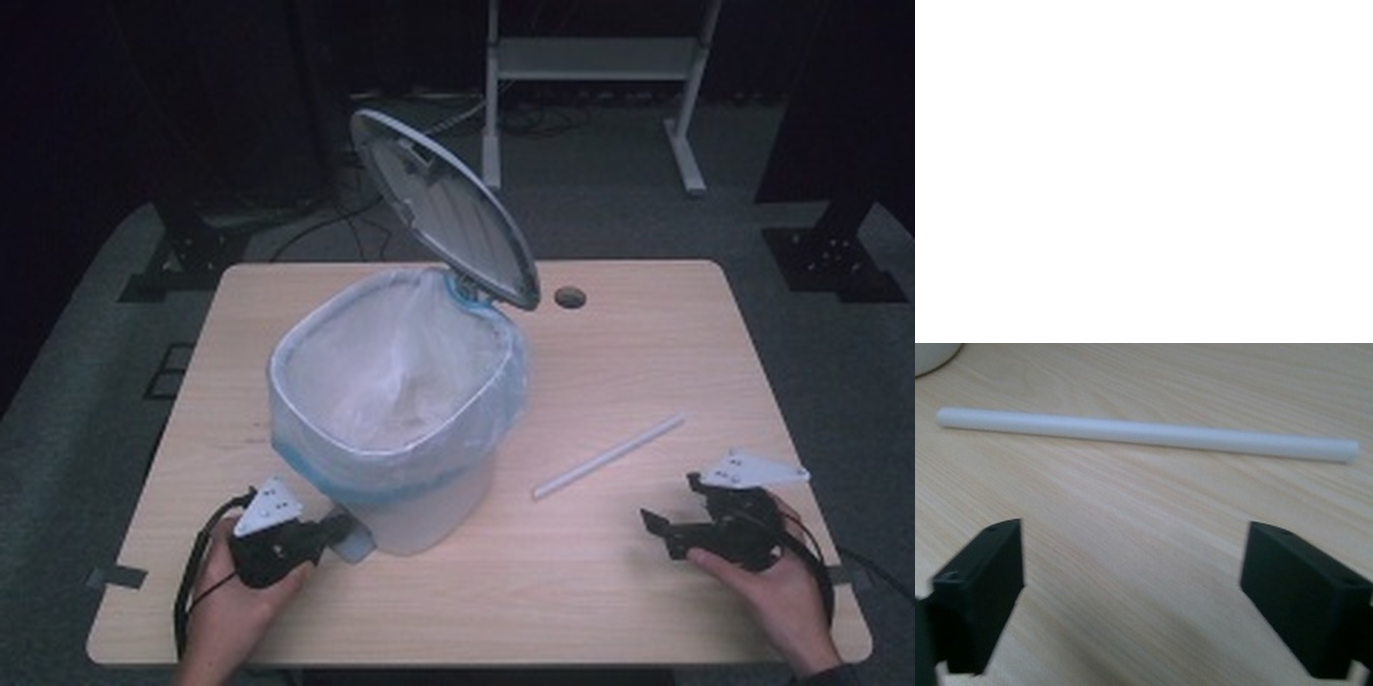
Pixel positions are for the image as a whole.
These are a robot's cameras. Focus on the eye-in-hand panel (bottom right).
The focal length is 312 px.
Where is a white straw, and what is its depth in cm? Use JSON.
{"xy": [1143, 432], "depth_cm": 17.3}
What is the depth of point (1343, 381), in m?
0.206
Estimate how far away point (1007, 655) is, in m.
0.117
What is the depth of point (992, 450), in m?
0.174
